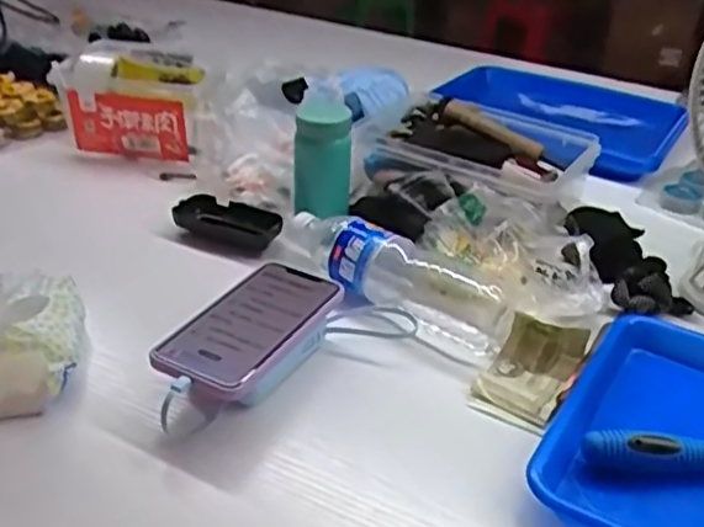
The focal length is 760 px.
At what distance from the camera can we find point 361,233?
2.249ft

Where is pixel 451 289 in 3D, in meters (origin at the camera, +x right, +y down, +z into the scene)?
(0.091, 0.024, 0.691)

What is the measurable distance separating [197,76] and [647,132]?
2.415 ft

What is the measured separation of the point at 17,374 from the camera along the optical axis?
1.745 feet

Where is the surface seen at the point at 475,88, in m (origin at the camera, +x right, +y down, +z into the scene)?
(0.204, -0.290, 1.248)

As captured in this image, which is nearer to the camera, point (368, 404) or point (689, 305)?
point (368, 404)

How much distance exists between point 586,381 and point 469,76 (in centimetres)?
81.3

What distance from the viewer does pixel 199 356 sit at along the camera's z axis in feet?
1.811

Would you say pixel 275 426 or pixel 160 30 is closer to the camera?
pixel 275 426

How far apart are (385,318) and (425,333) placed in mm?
38

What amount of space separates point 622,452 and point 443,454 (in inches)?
4.82

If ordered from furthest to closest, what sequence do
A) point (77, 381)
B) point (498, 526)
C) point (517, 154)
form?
point (517, 154)
point (77, 381)
point (498, 526)

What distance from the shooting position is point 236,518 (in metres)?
0.524

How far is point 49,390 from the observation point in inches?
21.34

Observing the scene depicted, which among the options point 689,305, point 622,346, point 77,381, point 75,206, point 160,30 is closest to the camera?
point 77,381

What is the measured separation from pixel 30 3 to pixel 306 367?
1.305m

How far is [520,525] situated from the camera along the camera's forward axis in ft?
1.641

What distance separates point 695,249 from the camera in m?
0.824

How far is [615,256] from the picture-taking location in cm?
73.3

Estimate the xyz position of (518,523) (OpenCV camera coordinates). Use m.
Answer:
(0.110, 0.173, 0.501)

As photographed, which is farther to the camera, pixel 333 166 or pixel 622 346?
pixel 333 166

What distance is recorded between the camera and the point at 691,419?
0.663m

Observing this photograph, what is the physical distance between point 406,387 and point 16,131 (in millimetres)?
691
